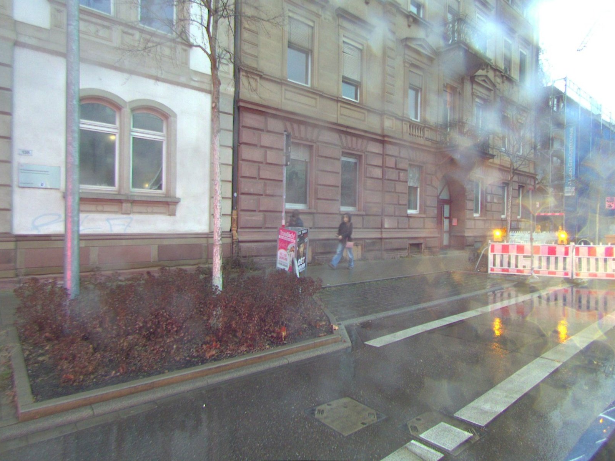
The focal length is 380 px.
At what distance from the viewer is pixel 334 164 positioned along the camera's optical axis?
40.3 feet

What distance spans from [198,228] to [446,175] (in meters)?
12.7

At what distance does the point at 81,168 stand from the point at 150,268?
8.18 ft

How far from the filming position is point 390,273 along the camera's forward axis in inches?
410

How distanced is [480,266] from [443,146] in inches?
222

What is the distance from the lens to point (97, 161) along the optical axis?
8188mm

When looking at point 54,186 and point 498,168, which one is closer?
point 54,186

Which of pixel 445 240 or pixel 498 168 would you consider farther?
pixel 498 168

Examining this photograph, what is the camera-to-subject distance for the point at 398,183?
564 inches

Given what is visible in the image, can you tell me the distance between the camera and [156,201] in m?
8.77

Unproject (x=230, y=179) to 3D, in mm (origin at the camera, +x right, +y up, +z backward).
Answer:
(-2015, 1286, -9904)

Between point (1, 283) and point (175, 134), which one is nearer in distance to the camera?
point (1, 283)

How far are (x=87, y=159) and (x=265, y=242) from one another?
4657mm

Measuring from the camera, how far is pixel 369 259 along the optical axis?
42.8 ft

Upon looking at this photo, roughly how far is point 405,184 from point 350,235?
4811 mm

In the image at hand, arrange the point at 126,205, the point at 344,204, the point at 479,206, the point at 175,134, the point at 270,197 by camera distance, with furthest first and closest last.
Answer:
the point at 479,206 > the point at 344,204 > the point at 270,197 > the point at 175,134 > the point at 126,205

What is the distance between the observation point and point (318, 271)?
10.2 meters

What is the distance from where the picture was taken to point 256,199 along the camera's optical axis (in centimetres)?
1042

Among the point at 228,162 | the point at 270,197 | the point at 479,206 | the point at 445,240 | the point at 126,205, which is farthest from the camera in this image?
the point at 479,206

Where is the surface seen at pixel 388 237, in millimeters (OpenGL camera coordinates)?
(2989, -242, -14002)

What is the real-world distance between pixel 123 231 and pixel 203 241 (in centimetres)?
187

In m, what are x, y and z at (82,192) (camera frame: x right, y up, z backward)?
(-4.56, 0.75, -7.72)

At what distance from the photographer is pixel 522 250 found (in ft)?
37.1
